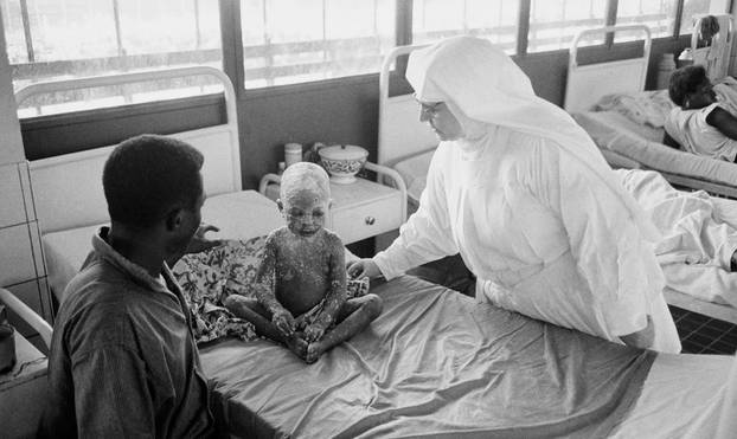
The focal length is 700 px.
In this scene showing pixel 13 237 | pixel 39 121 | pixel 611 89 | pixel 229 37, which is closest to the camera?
pixel 13 237

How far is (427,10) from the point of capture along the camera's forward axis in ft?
14.9

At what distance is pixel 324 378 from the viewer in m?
2.01

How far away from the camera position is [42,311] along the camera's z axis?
2.47m

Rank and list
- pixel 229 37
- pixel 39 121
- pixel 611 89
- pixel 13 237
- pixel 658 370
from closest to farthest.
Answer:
pixel 658 370
pixel 13 237
pixel 39 121
pixel 229 37
pixel 611 89

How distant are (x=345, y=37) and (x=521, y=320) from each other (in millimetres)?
2364

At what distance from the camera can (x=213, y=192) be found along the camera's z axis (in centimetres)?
344

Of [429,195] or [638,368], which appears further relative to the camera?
[429,195]

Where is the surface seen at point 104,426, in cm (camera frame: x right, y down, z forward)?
(-48, 38, 127)

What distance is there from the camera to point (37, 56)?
2.87 m

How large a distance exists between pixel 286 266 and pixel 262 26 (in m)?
1.82

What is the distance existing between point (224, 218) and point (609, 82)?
415cm

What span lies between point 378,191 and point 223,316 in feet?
5.13

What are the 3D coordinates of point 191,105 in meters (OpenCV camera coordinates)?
(-0.86, -0.55, 3.39)

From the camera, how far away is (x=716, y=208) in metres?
3.54

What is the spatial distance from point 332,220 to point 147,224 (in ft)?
6.66

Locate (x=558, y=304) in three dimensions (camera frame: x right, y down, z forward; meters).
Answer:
(0.63, 0.28, 2.31)

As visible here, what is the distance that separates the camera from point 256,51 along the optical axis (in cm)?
367

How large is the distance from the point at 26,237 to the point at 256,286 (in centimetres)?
83

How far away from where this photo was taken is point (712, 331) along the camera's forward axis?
3.78m

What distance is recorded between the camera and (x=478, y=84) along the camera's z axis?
2197 millimetres

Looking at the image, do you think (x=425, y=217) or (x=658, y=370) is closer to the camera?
(x=658, y=370)
